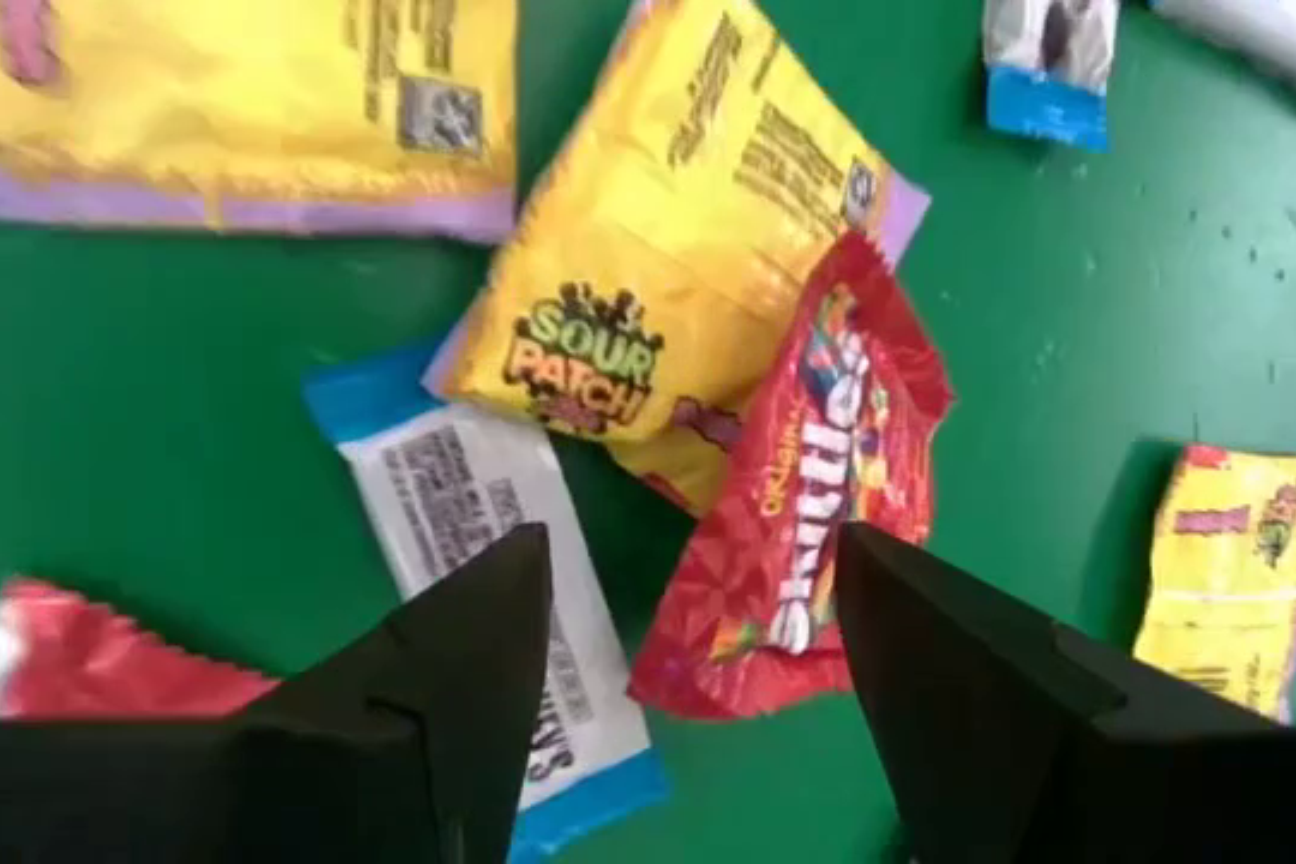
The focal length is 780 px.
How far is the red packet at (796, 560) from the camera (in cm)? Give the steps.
Actual span ≈ 7.6 cm
Opposite edges: (727, 717), (910, 305)
Span in the image = sqrt((910 - 727)^2 + (717 - 305)^2) = 451 px
Depth = focal length * actual span / span in the image = 780 * 7.6 / 451 = 13.1 cm
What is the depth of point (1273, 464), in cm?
20.3
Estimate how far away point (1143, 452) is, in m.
0.19
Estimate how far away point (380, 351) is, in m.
0.12
